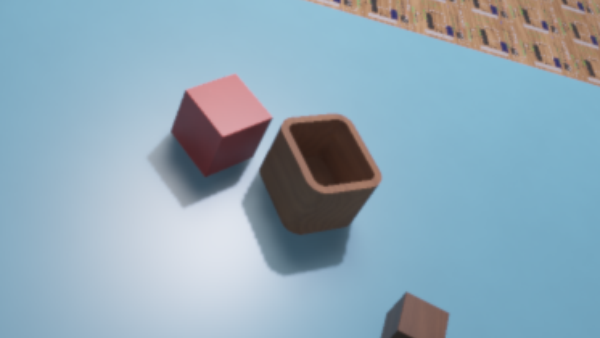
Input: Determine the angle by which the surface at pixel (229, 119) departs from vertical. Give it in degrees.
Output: ~90 degrees.
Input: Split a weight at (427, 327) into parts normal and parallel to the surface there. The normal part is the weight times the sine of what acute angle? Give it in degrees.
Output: ~90 degrees.
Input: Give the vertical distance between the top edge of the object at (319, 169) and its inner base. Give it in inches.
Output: ~2 inches.
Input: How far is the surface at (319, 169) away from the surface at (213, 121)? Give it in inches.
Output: ~5 inches.
